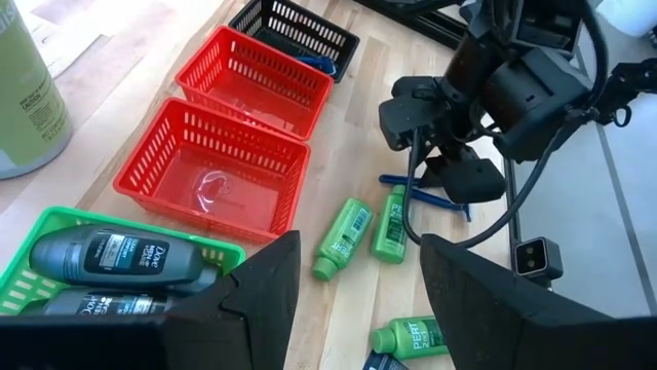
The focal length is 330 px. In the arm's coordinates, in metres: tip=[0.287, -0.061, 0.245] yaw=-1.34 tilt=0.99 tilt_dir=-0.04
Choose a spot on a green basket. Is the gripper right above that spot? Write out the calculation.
Green basket: at (26, 288)
Spot straight below the gripper: (243, 349)
Error right in the image: about -0.163 m
Error up in the image: about 0.027 m
Image right, in the arm's axes = (cos(yaw), sin(yaw)) = (cos(-1.34), sin(-1.34)) = (0.229, -0.973)
Image up, in the arm's axes = (-sin(yaw), cos(yaw)) = (0.973, 0.229)
Move = error right * image right + error up * image up = -0.163 * (0.229, -0.973) + 0.027 * (0.973, 0.229) = (-0.011, 0.165) m
New position = tip + move = (0.287, -0.061) + (-0.011, 0.165) = (0.276, 0.104) m
Distance to move = sqrt((-0.011)^2 + 0.165^2) = 0.165 m
Lined up (within 0.02 m)? 0.165 >= 0.02, so no
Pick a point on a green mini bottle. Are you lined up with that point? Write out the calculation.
Green mini bottle: at (388, 247)
Spot straight below the gripper: (243, 349)
Error right in the image: about 0.138 m
Error up in the image: about 0.104 m
Image right, in the arm's axes = (cos(yaw), sin(yaw)) = (cos(-1.34), sin(-1.34)) = (0.229, -0.973)
Image up, in the arm's axes = (-sin(yaw), cos(yaw)) = (0.973, 0.229)
Move = error right * image right + error up * image up = 0.138 * (0.229, -0.973) + 0.104 * (0.973, 0.229) = (0.133, -0.110) m
New position = tip + move = (0.287, -0.061) + (0.133, -0.110) = (0.420, -0.171) m
Distance to move = sqrt(0.133^2 + (-0.110)^2) = 0.173 m
Lined up (within 0.02 m)? 0.173 >= 0.02, so no
